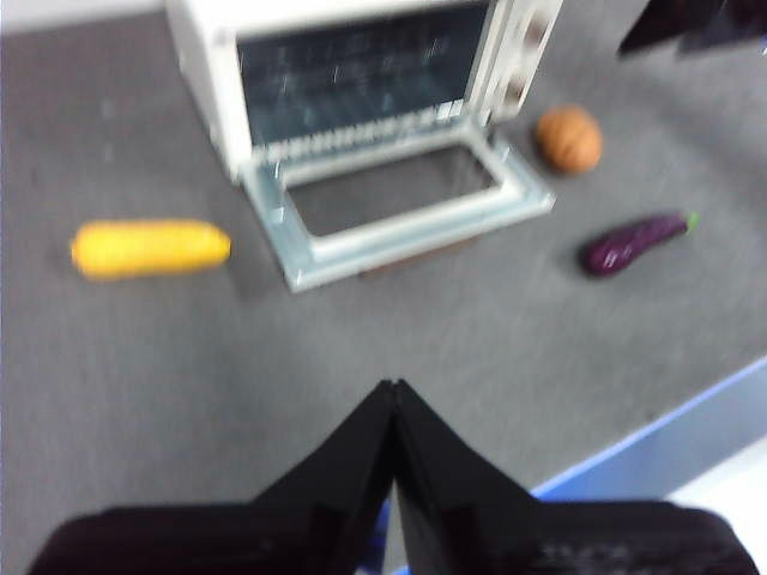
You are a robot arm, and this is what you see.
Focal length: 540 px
> relative to the yellow corn cob @ column 110, row 250, is the potato @ column 568, row 132 left or right in the picture?
right
> Look at the dark purple eggplant @ column 608, row 254: is the yellow corn cob @ column 110, row 250 to its left or its right in the photo?
left
> With respect to the yellow corn cob @ column 110, row 250, does the potato @ column 568, row 132 appear down or up in the frame?
up
> Would the yellow corn cob @ column 110, row 250 be narrow enough for fingers opened to 10 cm?
yes
